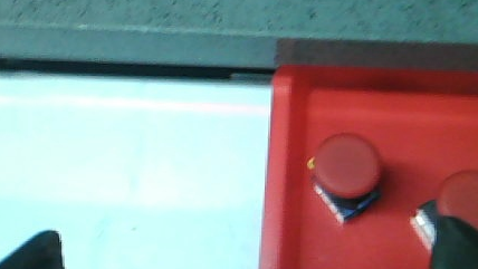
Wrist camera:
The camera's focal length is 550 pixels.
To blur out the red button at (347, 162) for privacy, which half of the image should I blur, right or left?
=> Right.
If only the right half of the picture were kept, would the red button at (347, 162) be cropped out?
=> No.
